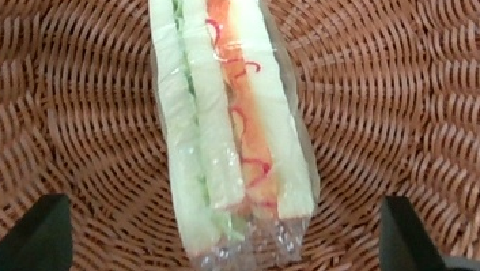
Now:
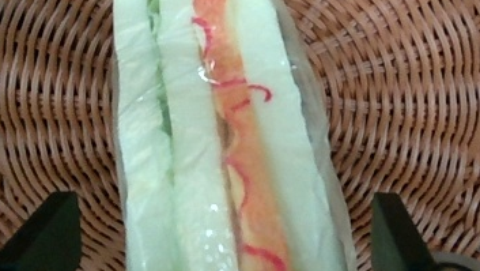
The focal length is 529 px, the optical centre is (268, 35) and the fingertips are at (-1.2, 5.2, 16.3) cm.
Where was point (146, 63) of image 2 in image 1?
[175, 50]
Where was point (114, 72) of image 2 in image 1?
[145, 63]
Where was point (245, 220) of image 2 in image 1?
[244, 143]
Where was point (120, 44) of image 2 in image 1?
[156, 38]
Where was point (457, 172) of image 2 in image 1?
[402, 139]
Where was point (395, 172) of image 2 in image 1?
[354, 139]
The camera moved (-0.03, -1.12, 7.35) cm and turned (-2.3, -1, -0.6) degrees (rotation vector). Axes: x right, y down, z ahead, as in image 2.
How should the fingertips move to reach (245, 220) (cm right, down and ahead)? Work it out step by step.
Same point in image 1: (244, 143)
Lens distortion: small
Corrected for the turn = (244, 143) rotated by (2.3, 1, 0.6) degrees = (252, 121)
Disparity in y = 121 − 220 = -99 px
Pixels from centre = 121 − 35 = 86 px
Depth = (focal length × move down − pixels from centre × move ahead) / disparity = (529 × (-1.12) − 86 × 7.35) / (-99) = (-592.48 − 632.1) / (-99) = -1224.58 / (-99) = 12.4 cm
Right of the camera = (x − centre x) × depth / focal length = (245 − 268) × 12.4 / 529 = -0.5 cm
Down from the camera = (y − centre y) × depth / focal length = (220 − 35) × 12.4 / 529 = 4.3 cm
From the fingertips = (right, down, depth) − fingertips = (-0.5, 4.3, 12.4) − (-1.2, 5.2, 16.3) = (0.7, -0.9, -3.9) cm
Would closing now pinch that exact spot? maybe
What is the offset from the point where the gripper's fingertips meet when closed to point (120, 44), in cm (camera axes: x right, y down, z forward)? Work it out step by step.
Same point in image 1: (156, 38)
Lens distortion: small
Corrected for the turn = (156, 38) rotated by (2.3, 1, 0.6) degrees = (166, 16)
Disparity in x = 166 − 120 = 46 px
Pixels from centre = 166 − 268 = -102 px
Depth = (focal length × move right − pixels from centre × move ahead) / disparity = (529 × (-0.03) − (-102) × 7.35) / 46 = (-15.87 − (-749.7)) / 46 = 733.83 / 46 = 16.0 cm
Right of the camera = (x − centre x) × depth / focal length = (120 − 268) × 16.0 / 529 = -4.5 cm
Down from the camera = (y − centre y) × depth / focal length = (44 − 35) × 16.0 / 529 = 0.3 cm
From the fingertips = (right, down, depth) − fingertips = (-4.5, 0.3, 16.0) − (-1.2, 5.2, 16.3) = (-3.3, -4.9, -0.3) cm
Would closing now pinch that exact spot? no
